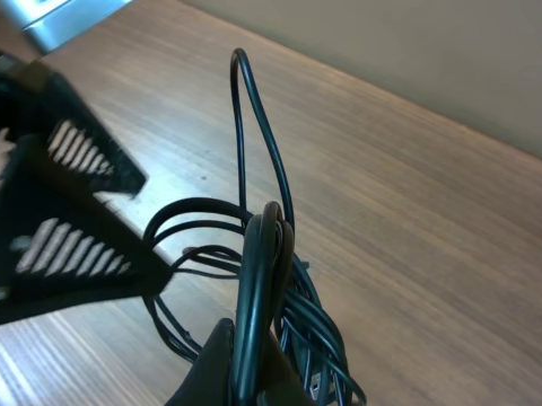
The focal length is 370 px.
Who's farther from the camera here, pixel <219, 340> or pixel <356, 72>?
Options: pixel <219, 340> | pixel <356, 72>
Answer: pixel <356, 72>
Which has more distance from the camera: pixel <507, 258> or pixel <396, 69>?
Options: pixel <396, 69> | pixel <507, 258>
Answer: pixel <396, 69>
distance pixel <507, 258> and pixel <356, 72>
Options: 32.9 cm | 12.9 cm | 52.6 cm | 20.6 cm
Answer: 32.9 cm
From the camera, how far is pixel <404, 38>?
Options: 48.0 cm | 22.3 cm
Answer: 48.0 cm
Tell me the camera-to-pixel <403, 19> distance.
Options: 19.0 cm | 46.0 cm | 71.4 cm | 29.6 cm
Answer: 46.0 cm
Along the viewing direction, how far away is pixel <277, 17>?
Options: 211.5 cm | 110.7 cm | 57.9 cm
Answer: 57.9 cm
